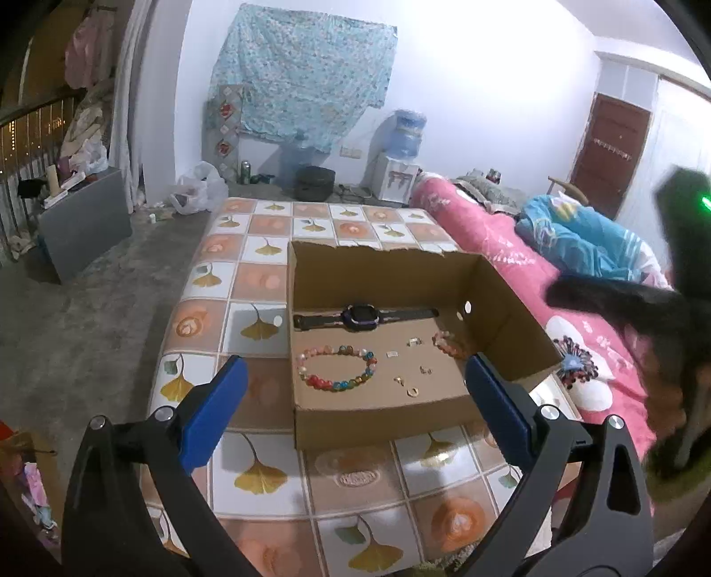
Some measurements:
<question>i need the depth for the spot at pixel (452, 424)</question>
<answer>27.1 cm</answer>
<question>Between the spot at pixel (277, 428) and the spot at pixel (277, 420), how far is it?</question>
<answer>0.9 cm</answer>
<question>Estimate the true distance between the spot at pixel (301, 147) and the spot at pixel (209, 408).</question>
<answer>204.9 cm</answer>
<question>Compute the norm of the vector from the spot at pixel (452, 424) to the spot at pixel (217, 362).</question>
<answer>28.6 cm</answer>
